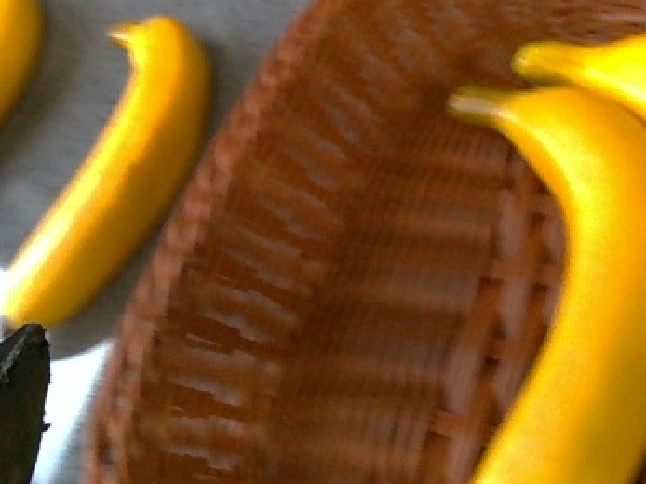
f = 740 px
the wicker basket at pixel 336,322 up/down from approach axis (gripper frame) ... Down: 12.1 cm
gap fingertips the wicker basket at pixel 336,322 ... 19.0 cm
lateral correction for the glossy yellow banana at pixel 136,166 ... Left
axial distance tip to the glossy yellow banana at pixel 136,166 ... 21.9 cm
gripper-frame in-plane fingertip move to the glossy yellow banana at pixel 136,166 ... Left: 8.1 cm, down: 9.2 cm
